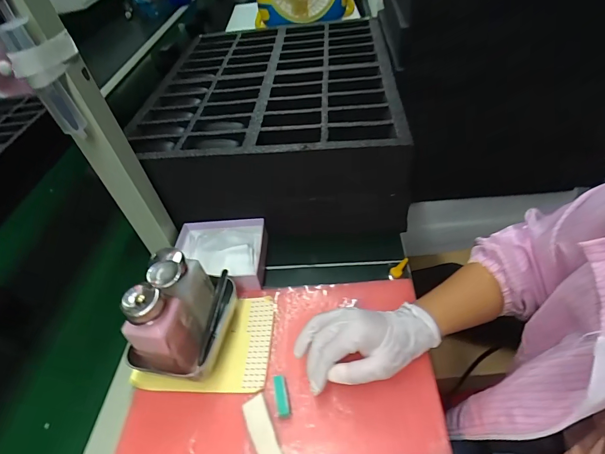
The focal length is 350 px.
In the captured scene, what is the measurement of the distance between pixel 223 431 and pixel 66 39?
43.0 cm

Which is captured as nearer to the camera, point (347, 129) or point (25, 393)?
point (347, 129)

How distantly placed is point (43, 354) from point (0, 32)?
2.587ft

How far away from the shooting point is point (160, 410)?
15.72 inches

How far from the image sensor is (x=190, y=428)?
385 millimetres

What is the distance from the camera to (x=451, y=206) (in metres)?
1.01

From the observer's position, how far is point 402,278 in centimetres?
49.5

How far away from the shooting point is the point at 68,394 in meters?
0.86

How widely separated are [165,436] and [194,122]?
1.361 ft

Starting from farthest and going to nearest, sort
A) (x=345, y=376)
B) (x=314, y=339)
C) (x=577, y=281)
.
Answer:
(x=314, y=339), (x=345, y=376), (x=577, y=281)

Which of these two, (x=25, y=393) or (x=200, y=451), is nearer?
(x=200, y=451)

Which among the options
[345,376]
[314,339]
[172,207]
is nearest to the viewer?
[345,376]

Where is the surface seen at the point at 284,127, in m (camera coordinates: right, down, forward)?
(-0.025, -0.142, 0.506)

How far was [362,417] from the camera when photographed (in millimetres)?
373

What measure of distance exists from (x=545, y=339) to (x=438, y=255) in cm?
40.9

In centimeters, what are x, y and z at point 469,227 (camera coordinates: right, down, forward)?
(48.3, 0.1, 102.3)

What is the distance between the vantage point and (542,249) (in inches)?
14.39

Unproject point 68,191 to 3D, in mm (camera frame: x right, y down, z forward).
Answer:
(-511, -76, 772)

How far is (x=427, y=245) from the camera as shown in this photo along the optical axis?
1.06m

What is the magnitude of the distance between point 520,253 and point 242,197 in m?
0.36

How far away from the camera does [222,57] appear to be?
694 millimetres

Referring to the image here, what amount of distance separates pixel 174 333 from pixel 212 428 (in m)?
0.11

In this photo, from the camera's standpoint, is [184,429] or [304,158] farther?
[304,158]
